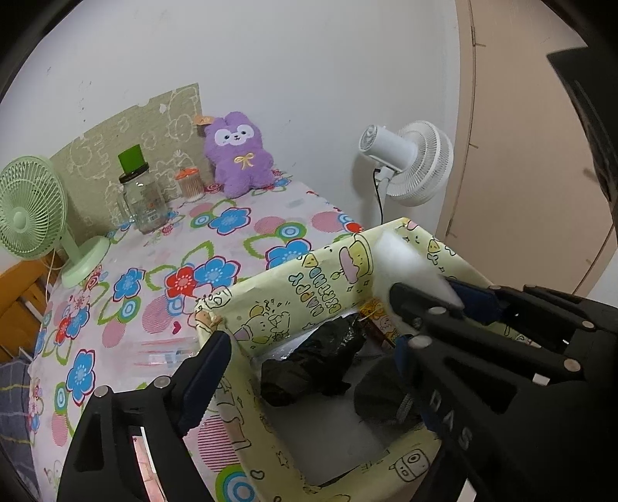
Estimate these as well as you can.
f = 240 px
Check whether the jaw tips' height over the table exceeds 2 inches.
yes
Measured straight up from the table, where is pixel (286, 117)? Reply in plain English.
Its height is 5.2 inches.
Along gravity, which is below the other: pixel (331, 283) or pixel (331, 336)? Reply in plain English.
Pixel (331, 336) is lower.
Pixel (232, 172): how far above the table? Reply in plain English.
It's 2.2 inches up.
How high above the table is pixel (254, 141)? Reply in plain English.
Its height is 4.1 inches.
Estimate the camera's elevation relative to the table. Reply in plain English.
It's 8.2 inches up.
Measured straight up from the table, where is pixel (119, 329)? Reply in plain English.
Its height is 0.0 inches.
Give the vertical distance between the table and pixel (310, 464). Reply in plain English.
It's 0.0 inches up.
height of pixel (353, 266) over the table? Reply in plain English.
Its height is 2.8 inches.
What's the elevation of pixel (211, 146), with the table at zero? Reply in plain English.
It's 4.6 inches up.
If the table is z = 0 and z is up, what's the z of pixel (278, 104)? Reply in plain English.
It's 6.7 inches up.
